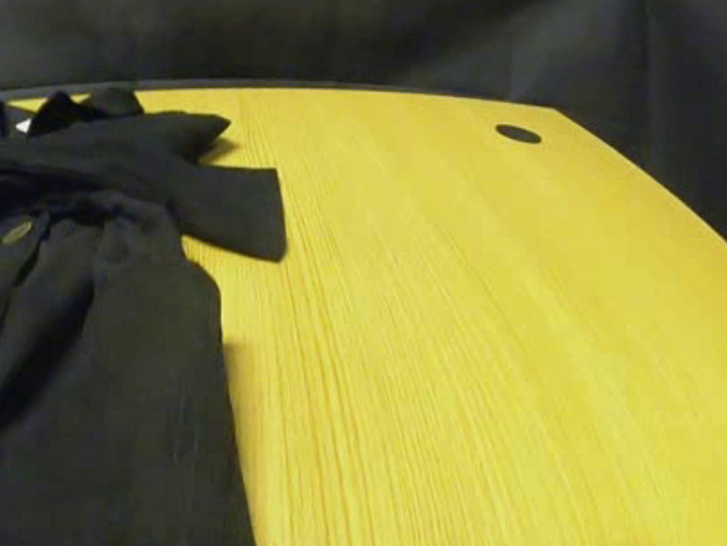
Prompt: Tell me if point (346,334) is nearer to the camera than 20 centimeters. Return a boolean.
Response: false

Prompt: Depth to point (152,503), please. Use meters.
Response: That's 0.175 meters.

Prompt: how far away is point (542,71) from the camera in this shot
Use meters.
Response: Around 0.964 meters.

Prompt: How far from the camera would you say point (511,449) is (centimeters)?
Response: 24.2 centimeters or so.

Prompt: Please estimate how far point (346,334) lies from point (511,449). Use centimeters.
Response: That's roughly 10.3 centimeters.

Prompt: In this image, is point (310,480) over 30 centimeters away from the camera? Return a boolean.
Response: false

